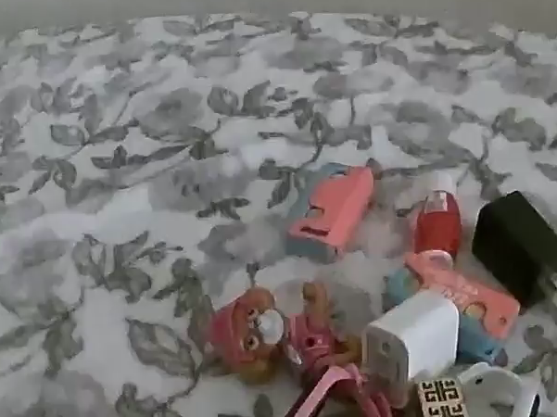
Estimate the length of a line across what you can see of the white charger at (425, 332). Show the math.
Physical size: about 5.3 cm
Edge pixels: (368, 379), (457, 307)
Size in pixels = sqrt((457 - 368)^2 + (379 - 307)^2) = 114 px
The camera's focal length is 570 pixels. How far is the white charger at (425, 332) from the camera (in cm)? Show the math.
Distance from the camera = focal length * physical size / size in pixels = 570 * 5.3 / 114 = 26.5 cm
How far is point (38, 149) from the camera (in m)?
0.452
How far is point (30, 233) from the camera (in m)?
0.373
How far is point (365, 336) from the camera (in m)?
0.258
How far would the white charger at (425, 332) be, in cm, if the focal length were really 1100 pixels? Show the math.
Distance from the camera = focal length * physical size / size in pixels = 1100 * 5.3 / 114 = 51.1 cm
